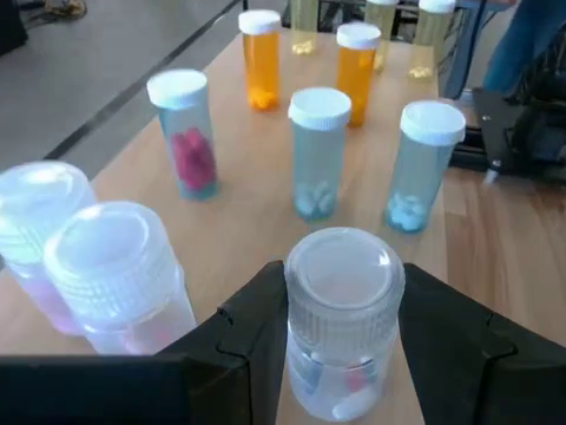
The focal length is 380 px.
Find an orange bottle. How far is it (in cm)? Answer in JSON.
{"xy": [360, 34], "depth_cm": 22.8}
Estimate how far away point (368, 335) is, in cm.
10.0
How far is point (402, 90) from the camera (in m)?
0.31
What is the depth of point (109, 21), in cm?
305.5
